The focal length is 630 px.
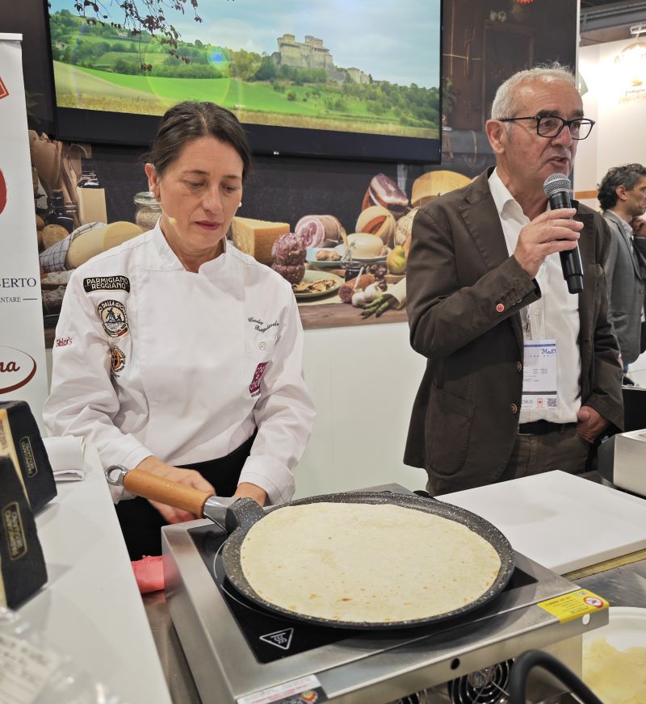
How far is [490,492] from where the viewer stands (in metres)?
1.32

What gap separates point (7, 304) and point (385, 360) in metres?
1.90

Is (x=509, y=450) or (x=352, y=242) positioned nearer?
(x=509, y=450)

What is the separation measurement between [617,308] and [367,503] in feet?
12.5

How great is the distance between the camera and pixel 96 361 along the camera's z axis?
1498mm

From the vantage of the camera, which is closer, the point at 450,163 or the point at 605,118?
the point at 450,163

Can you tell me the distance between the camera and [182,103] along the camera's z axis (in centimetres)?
160

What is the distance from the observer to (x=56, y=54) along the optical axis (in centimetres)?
245

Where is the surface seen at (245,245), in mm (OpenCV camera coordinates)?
(-376, -517, 3023)

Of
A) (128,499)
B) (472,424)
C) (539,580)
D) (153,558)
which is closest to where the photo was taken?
(539,580)

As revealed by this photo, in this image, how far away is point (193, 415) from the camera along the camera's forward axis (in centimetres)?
157

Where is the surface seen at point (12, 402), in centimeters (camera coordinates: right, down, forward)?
(-35, 6, 70)

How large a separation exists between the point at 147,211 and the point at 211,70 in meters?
0.71

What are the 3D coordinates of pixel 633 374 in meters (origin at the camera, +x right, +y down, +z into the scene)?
(1.62, 0.12, 3.26)

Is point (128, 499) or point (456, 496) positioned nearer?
point (456, 496)

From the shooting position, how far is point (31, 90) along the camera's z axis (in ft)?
8.07

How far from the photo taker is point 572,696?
682mm

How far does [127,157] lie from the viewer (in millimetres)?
2688

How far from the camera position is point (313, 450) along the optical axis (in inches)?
128

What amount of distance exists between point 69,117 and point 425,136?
5.95 ft

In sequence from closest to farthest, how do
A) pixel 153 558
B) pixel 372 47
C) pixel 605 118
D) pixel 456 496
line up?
pixel 153 558
pixel 456 496
pixel 372 47
pixel 605 118

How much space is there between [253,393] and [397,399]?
6.38 ft

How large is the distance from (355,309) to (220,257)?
5.56 feet
